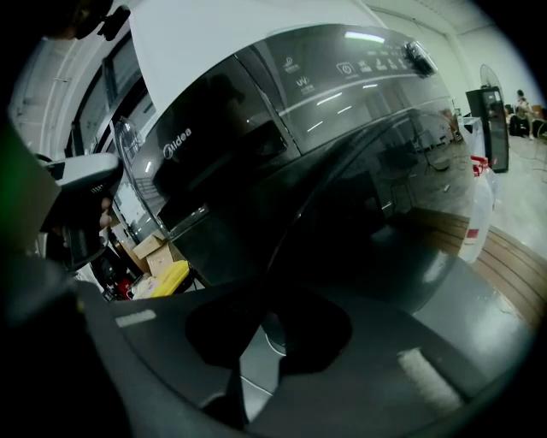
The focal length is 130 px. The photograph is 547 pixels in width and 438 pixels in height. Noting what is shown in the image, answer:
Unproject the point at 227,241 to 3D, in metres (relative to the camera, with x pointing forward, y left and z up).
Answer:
(0.147, 0.055, -0.031)

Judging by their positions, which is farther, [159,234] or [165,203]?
[159,234]

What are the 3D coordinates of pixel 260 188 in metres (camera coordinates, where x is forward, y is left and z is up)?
(0.122, 0.013, 0.026)

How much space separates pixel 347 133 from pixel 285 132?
0.062 meters

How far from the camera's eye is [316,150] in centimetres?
10.6

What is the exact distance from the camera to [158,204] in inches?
5.42

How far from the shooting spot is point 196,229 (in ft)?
0.476

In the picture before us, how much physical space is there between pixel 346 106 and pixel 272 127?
7.3cm

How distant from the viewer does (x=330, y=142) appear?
4.03 inches

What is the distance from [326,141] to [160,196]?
19.9 centimetres

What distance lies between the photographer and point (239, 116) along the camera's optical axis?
98 millimetres

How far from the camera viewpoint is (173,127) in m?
0.101

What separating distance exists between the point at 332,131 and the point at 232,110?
9.2 centimetres

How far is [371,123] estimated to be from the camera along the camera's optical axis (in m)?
0.104

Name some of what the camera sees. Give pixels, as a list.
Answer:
- glossy door [376, 232]

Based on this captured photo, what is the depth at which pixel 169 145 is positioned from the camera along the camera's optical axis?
10.8cm

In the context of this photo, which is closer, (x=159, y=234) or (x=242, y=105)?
(x=242, y=105)

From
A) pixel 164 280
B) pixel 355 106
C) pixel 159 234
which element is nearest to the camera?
pixel 355 106
